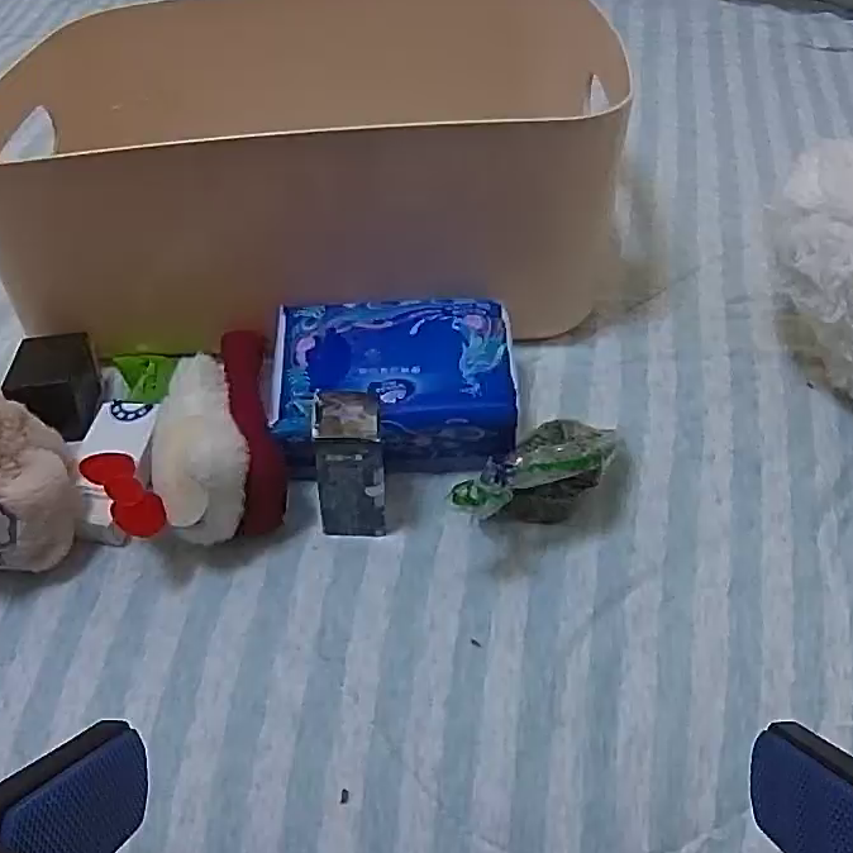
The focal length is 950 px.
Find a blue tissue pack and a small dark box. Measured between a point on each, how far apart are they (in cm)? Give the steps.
Blue tissue pack: pixel (435, 370), depth ≈ 36.6 cm
Small dark box: pixel (56, 381), depth ≈ 37.3 cm
Difference across the image ≈ 16.2 cm
Depth difference = 37.3 - 36.6 = 0.7 cm
Straight-line distance = sqrt(difference across the image^2 + depth difference^2) = sqrt(16.2^2 + 0.7^2) = 16.2 cm
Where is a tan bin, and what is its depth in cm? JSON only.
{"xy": [337, 141], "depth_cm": 33.4}
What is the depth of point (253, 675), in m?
0.32
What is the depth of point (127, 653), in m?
0.32
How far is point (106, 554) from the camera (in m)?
0.35
